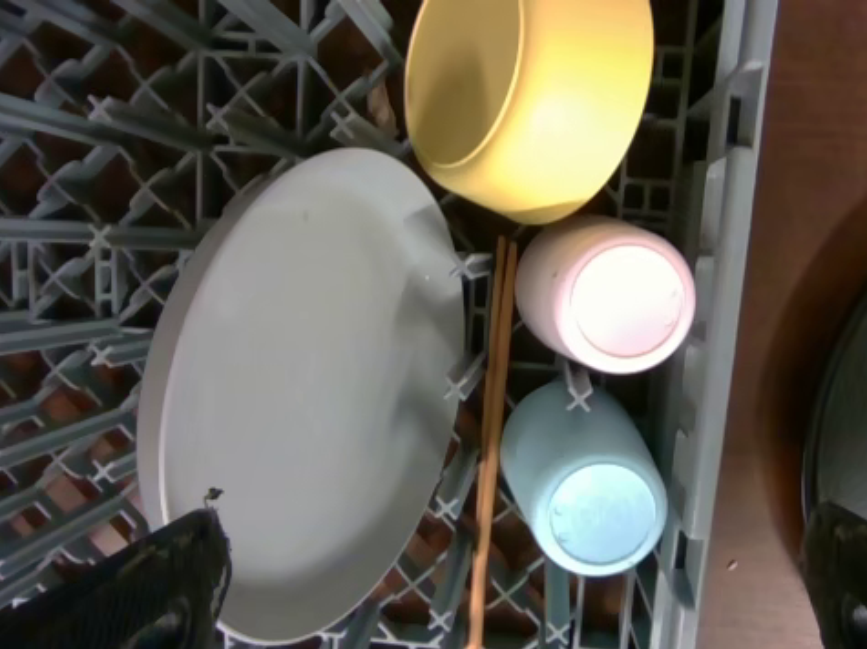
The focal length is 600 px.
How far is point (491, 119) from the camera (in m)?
0.213
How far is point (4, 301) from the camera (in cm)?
34.9
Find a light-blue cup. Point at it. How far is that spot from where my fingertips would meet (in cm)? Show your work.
Where the fingertips would meet: at (513, 539), depth ≈ 9.5 cm
Light-blue cup: at (583, 484), depth ≈ 23.9 cm
Ahead = object depth - fingertip depth = 23.9 - 9.5 = 14.4 cm
Right of the fingertips ≈ 2.6 cm
Down from the fingertips ≈ 2.8 cm
Distance = √(ahead² + right² + down²) = √(14.4² + 2.6² + 2.8²) = 14.9 cm
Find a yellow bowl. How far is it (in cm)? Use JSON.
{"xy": [528, 92], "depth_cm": 20.6}
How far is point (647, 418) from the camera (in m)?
0.325
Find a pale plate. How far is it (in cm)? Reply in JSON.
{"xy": [302, 383], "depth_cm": 23.3}
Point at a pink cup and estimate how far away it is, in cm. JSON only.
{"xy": [610, 301], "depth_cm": 23.0}
